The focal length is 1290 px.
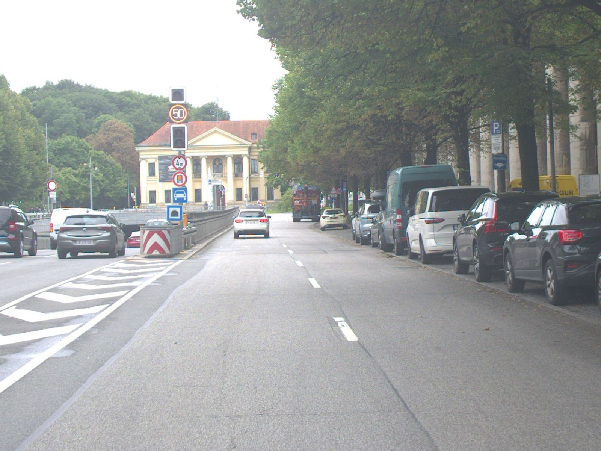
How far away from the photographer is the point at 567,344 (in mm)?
13981

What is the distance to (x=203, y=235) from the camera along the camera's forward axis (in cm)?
4741

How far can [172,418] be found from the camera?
922 cm

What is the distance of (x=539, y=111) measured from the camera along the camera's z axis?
31.6 meters

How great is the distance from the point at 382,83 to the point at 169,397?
24713 mm

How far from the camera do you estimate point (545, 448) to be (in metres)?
8.05

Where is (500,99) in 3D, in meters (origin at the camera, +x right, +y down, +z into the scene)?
(5.37, -3.36, 34.65)

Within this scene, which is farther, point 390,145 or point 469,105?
point 390,145

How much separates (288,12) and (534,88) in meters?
10.2

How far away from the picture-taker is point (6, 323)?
55.6 ft

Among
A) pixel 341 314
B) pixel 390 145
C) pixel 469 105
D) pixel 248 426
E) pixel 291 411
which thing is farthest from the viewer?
pixel 390 145

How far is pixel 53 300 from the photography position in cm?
2071

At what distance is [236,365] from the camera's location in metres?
12.2

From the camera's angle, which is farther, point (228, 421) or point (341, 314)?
point (341, 314)

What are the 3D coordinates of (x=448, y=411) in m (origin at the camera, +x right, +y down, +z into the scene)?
(1.10, 1.37, 9.55)

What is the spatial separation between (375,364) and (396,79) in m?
19.9

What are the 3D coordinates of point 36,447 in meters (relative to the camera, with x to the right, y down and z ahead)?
(-1.66, 1.38, 8.06)

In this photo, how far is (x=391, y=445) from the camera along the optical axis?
27.0ft

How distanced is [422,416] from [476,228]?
55.1ft

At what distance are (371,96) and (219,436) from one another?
23.5 metres

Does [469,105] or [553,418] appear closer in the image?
[553,418]

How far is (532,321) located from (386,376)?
19.6 ft

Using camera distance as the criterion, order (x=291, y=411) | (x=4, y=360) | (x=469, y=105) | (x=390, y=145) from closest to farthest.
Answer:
1. (x=291, y=411)
2. (x=4, y=360)
3. (x=469, y=105)
4. (x=390, y=145)
